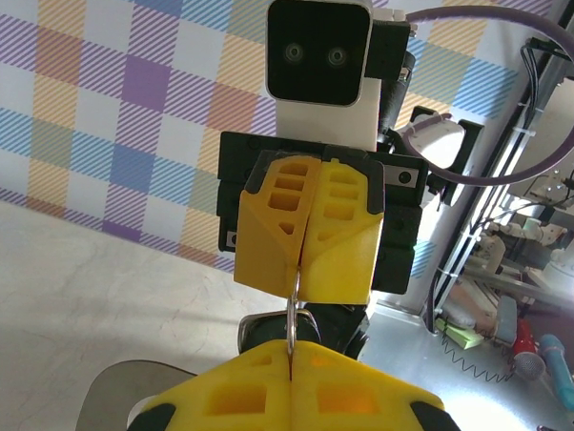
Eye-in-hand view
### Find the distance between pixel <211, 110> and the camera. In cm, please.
73.7 centimetres

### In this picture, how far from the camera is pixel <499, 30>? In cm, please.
65.3 centimetres

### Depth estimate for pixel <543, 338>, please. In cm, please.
84.0 centimetres

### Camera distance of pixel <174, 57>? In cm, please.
71.1 centimetres

